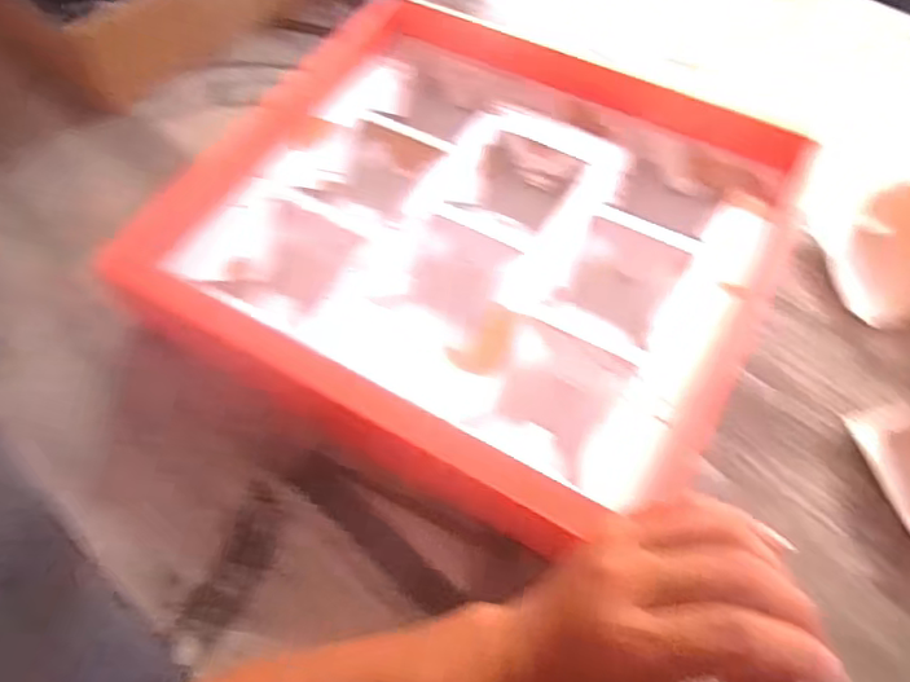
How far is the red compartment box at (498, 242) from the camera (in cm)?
53.4
